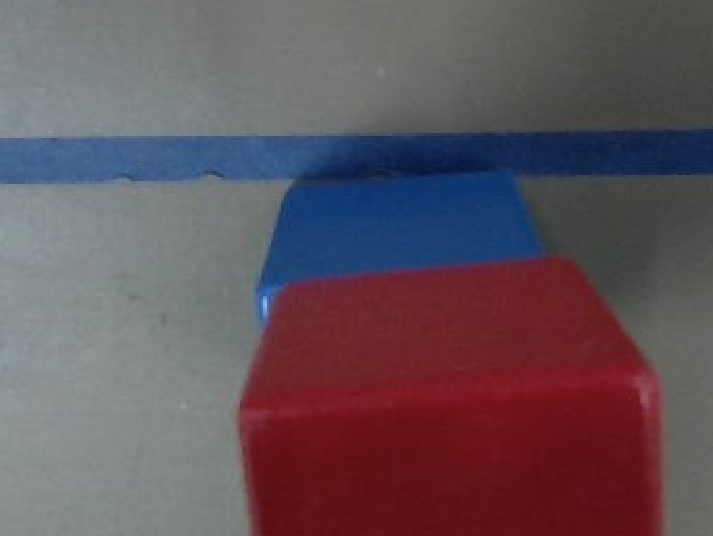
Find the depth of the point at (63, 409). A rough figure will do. 0.23 metres.
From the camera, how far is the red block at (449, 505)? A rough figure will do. 0.12 metres.
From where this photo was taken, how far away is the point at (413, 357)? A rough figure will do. 0.13 metres.
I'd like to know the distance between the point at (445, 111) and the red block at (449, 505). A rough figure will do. 0.10 metres.
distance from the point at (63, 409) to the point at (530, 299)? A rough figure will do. 0.13 metres.
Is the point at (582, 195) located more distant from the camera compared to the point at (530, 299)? Yes.
